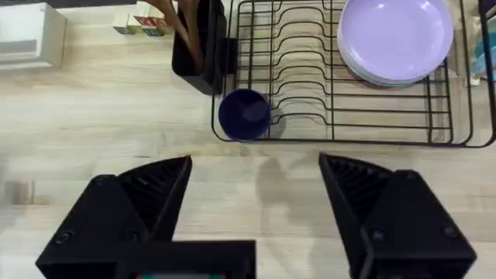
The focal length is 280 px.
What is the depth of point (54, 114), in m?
0.561
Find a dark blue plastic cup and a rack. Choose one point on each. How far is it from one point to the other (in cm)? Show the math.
Dark blue plastic cup: pixel (245, 108), depth ≈ 49.4 cm
Rack: pixel (435, 112), depth ≈ 48.2 cm
Gap in the image plane ≈ 32.4 cm
Depth gap = 49.4 - 48.2 = 1.2 cm
Total distance = √(gap in the image plane² + depth gap²) = √(32.4² + 1.2²) = 32.4 cm
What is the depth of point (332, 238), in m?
0.471
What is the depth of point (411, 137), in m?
0.484
